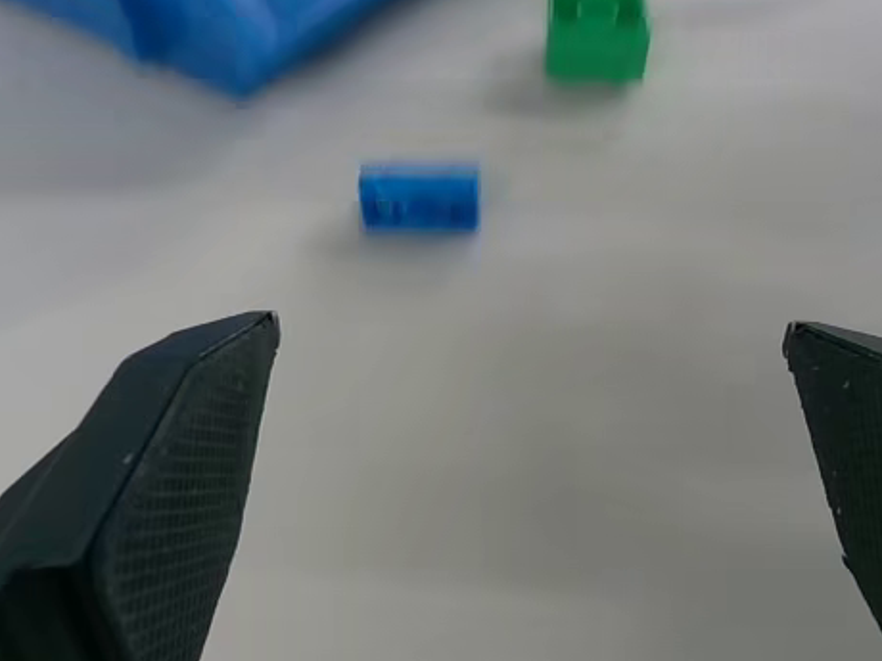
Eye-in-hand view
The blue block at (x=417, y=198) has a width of 1.8 centimetres.
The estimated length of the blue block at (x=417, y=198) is 3.2 centimetres.
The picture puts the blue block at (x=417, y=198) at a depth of 20.1 centimetres.
